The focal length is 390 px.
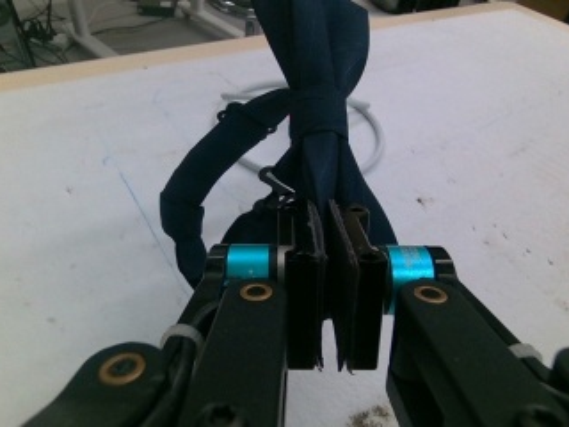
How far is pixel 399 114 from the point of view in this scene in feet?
1.15

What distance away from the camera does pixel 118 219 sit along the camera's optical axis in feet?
0.75

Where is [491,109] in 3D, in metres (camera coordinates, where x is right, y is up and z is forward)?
(0.204, 0.103, 0.379)

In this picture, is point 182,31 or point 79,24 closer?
point 79,24

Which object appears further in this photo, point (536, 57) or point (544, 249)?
point (536, 57)

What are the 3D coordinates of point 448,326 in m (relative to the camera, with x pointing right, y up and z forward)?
(0.027, -0.018, 0.062)

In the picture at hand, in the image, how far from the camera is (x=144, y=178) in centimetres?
25.6

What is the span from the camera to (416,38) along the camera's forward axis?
485 millimetres

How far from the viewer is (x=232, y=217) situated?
0.24 metres

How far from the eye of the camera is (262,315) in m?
0.06

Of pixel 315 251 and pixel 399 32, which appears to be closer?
pixel 315 251

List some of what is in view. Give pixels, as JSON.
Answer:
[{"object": "bow tie", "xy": [315, 134]}]

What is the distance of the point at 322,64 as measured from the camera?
10.4cm

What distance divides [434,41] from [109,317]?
1.584 ft

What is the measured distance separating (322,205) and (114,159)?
212 mm

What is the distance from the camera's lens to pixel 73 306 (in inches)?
7.43

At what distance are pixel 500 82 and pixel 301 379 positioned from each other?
40.3cm

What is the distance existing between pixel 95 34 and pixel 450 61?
186.3 centimetres
